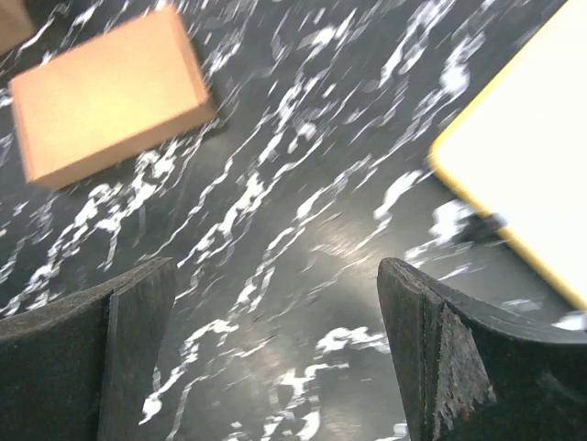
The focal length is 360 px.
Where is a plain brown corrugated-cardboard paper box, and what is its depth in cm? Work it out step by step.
Location: (127, 91)
Opposite edges: (18, 139), (195, 59)
Size in pixels = √((195 - 18)² + (139 - 59)²) = 194 px
Real size ≈ 20.7 cm
Depth = focal length × real size / size in pixels = 360 × 20.7 / 194 = 38.4 cm
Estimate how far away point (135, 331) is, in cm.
10.7
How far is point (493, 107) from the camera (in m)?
0.275
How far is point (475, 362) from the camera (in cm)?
7.2
